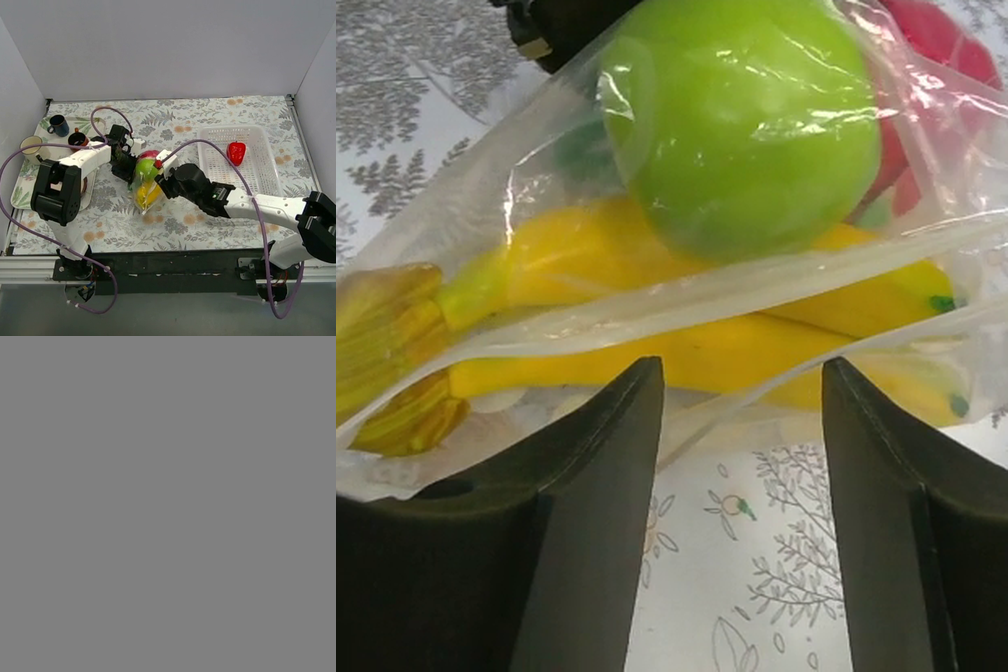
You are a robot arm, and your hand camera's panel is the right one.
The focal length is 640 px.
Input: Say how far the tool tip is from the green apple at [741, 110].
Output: 2.5in
